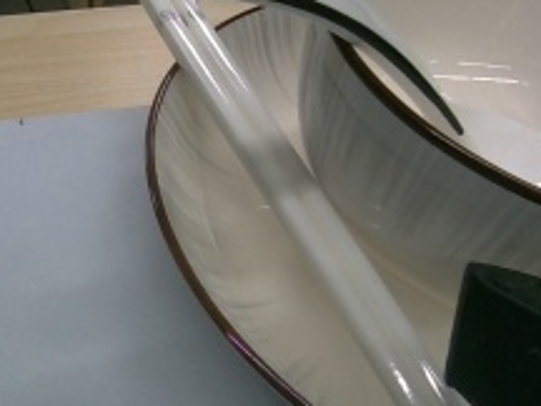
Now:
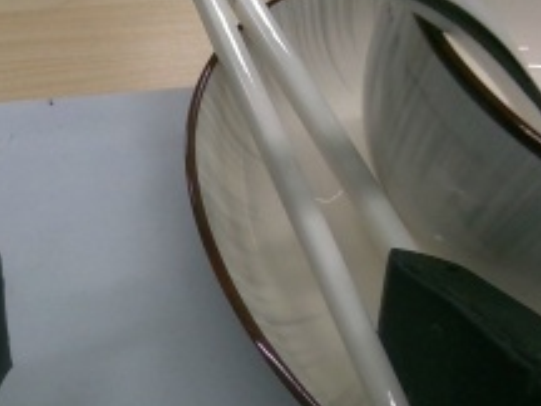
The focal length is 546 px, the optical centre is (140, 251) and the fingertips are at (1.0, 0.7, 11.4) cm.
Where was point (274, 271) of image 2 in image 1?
[232, 264]
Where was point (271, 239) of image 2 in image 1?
[228, 235]
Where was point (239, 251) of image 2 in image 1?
[198, 245]
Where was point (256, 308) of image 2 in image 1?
[217, 294]
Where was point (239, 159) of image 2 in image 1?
[194, 164]
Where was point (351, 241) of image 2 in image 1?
[307, 231]
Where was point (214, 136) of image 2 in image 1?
[171, 145]
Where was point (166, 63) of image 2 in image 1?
[125, 85]
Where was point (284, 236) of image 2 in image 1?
[239, 233]
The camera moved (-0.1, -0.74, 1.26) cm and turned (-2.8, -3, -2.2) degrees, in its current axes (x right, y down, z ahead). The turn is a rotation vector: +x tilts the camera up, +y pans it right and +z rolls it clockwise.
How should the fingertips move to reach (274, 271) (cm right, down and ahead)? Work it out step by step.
Same point in image 1: (232, 264)
Lens distortion: small
With the camera's turn undone = (232, 264) rotated by (2.8, 3, 2.2) degrees = (262, 241)
Disparity in y = 241 - 271 = -30 px
Pixels from centre = 241 - 251 = -10 px
Depth = (focal length · move down - pixels from centre · move ahead) / disparity = (546 · (-0.74) - (-10) · 1.26) / (-30) = (-404.04 - (-12.6)) / (-30) = -391.44 / (-30) = 13.0 cm
Right of the camera = (x - centre x) · depth / focal length = (274 - 140) · 13.0 / 546 = 3.2 cm
Down from the camera = (y - centre y) · depth / focal length = (271 - 251) · 13.0 / 546 = 0.5 cm
From the fingertips = (right, down, depth) - fingertips = (3.2, 0.5, 13.0) - (1.0, 0.7, 11.4) = (2.2, -0.2, 1.6) cm
Would the fingertips close on that exact spot? no
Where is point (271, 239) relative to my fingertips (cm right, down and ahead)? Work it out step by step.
Same point in image 1: (228, 235)
Lens distortion: small
With the camera's turn undone = (228, 235) rotated by (2.8, 3, 2.2) degrees = (259, 212)
Disparity in y = 212 - 239 = -27 px
Pixels from centre = 212 - 251 = -39 px
Depth = (focal length · move down - pixels from centre · move ahead) / disparity = (546 · (-0.74) - (-39) · 1.26) / (-27) = (-404.04 - (-49.14)) / (-27) = -354.9 / (-27) = 13.1 cm
Right of the camera = (x - centre x) · depth / focal length = (271 - 140) · 13.1 / 546 = 3.1 cm
Down from the camera = (y - centre y) · depth / focal length = (239 - 251) · 13.1 / 546 = -0.3 cm
From the fingertips = (right, down, depth) - fingertips = (3.1, -0.3, 13.1) - (1.0, 0.7, 11.4) = (2.1, -1.0, 1.7) cm
Would the fingertips close on that exact spot? no
